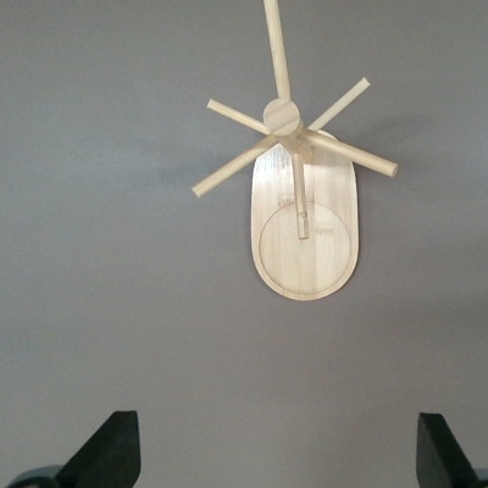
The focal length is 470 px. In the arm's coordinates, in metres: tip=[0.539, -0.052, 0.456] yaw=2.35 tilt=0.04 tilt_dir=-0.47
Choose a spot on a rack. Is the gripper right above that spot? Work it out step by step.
Rack: pixel (301, 197)
Spot straight below the gripper: (314, 274)
Offset right in the image ≈ -0.006 m
Offset up in the image ≈ 0.095 m
Image right, in the arm's axes = (cos(yaw), sin(yaw)) = (cos(2.35), sin(2.35)) = (-0.703, 0.711)
Image up, in the arm's axes = (-sin(yaw), cos(yaw)) = (-0.711, -0.703)
Move = offset right · image right + offset up · image up = -0.006 · (-0.703, 0.711) + 0.095 · (-0.711, -0.703) = (-0.063, -0.071) m
Target = tip + move = (0.539, -0.052) + (-0.063, -0.071) = (0.476, -0.123) m
Distance to move = √((-0.063)² + (-0.071)²) = 0.095 m
Lined up (within 0.02 m)? 0.095 ≥ 0.02, so no
